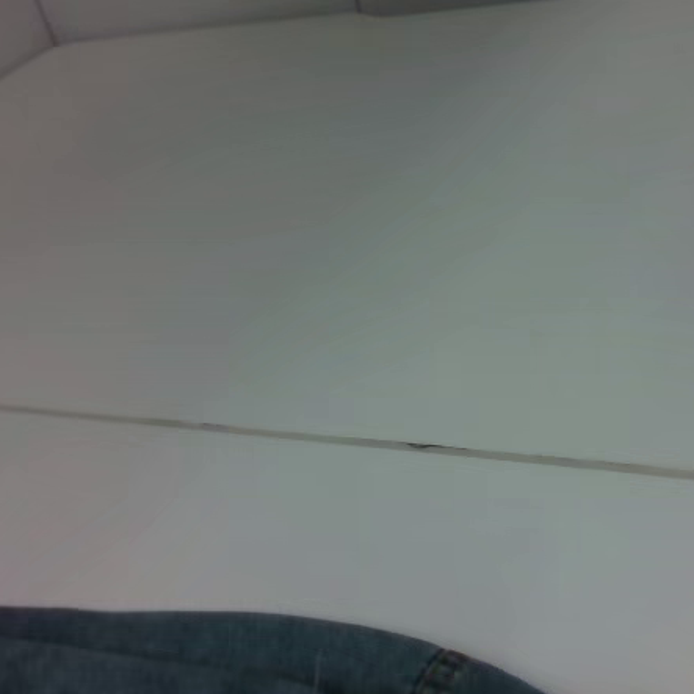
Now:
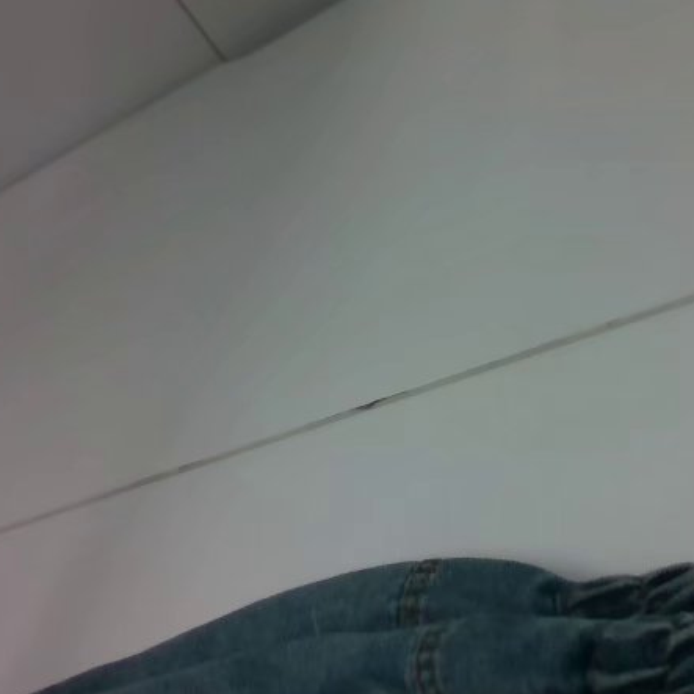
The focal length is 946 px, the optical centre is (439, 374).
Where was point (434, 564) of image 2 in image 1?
[461, 661]
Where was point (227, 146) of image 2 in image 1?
[338, 102]
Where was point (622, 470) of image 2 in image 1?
[676, 639]
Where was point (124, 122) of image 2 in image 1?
[234, 28]
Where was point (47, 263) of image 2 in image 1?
[114, 141]
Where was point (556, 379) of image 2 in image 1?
[628, 509]
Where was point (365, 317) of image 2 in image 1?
[440, 350]
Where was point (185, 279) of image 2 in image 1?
[258, 224]
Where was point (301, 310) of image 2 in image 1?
[373, 313]
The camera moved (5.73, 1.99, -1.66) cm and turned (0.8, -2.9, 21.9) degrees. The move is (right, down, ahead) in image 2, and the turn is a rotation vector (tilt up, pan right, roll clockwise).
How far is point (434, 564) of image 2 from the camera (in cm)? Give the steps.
Same point in image 1: (461, 661)
Lens distortion: small
Corrected for the turn = (461, 661) rotated by (-0.8, 2.9, -21.9) degrees = (617, 638)
Disparity in x = 617 - 434 = 183 px
Pixels from centre = 617 - 439 = 178 px
Depth = (focal length * move right - pixels from centre * move ahead) / disparity = (946 * 5.73 - 178 * (-1.66)) / 183 = (5420.58 - (-295.48)) / 183 = 5716.06 / 183 = 31.2 cm
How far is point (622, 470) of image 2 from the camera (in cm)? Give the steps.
Same point in image 1: (676, 639)
Lens distortion: small
Corrected for the turn = (676, 639) rotated by (-0.8, 2.9, -21.9) degrees = (814, 538)
Disparity in x = 814 - 622 = 192 px
Pixels from centre = 814 - 439 = 375 px
Depth = (focal length * move right - pixels from centre * move ahead) / disparity = (946 * 5.73 - 375 * (-1.66)) / 192 = (5420.58 - (-622.5)) / 192 = 6043.08 / 192 = 31.5 cm
